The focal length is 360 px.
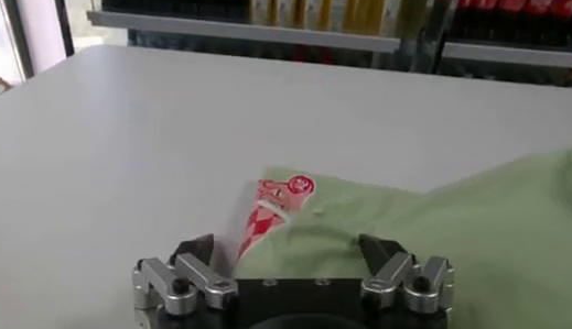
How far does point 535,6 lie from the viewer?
99.9 centimetres

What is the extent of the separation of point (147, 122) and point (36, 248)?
17.1 centimetres

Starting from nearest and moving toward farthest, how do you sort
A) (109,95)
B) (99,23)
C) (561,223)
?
(561,223), (109,95), (99,23)

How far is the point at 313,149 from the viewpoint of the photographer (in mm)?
348

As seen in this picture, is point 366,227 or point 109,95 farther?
point 109,95

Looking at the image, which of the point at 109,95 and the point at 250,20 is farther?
the point at 250,20

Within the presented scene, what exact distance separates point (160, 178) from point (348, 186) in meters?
0.151

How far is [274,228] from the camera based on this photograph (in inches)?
9.50

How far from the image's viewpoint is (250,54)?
125.0 cm

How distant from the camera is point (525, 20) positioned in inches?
40.28

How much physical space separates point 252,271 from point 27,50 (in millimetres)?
1960

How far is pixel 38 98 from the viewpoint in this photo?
37.0 centimetres

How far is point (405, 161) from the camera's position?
34.7 centimetres

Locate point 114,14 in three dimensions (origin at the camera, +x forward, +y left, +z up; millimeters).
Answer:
(975, 481, 418)

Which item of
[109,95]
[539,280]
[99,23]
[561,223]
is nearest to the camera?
[539,280]

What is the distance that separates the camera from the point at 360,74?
0.527 m

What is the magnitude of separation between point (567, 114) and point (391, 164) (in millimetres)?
299

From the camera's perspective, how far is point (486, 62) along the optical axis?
1248mm

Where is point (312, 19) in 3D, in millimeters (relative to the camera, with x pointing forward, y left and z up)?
(1011, -73, 409)

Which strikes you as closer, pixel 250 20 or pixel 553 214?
pixel 553 214

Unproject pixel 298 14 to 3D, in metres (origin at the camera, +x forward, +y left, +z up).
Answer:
(1.017, -0.033, 0.424)

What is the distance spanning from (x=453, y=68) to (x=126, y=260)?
4.246 feet

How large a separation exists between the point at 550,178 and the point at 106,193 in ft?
1.222
